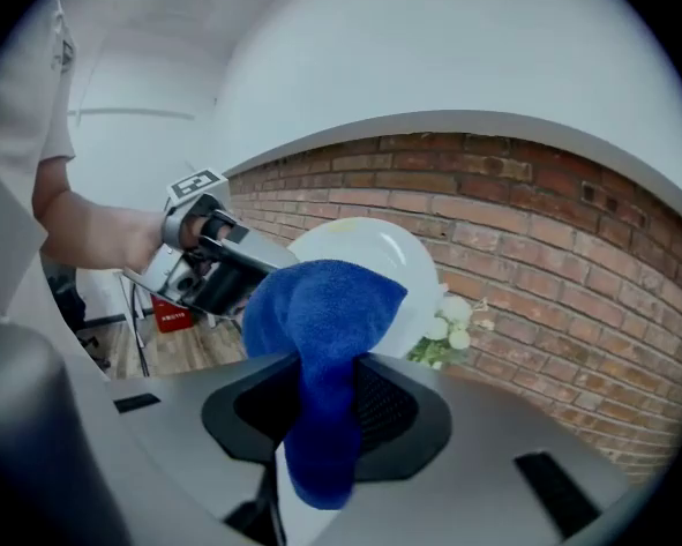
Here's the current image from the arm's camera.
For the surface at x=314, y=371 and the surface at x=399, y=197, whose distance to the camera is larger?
Comparing the surface at x=399, y=197 and the surface at x=314, y=371, the more distant object is the surface at x=399, y=197.

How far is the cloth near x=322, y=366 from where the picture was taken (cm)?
The camera sees the cloth near x=322, y=366 at a depth of 8.5 centimeters.

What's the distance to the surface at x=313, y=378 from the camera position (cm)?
The distance from the camera to the surface at x=313, y=378 comes out to 8.4 centimeters.

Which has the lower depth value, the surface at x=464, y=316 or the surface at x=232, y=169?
Of the surface at x=464, y=316 and the surface at x=232, y=169, the one in front from the camera's view is the surface at x=464, y=316.

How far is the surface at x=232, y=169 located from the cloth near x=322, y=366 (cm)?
As the crow flies, the surface at x=232, y=169 to the cloth near x=322, y=366 is 125.5 centimeters.

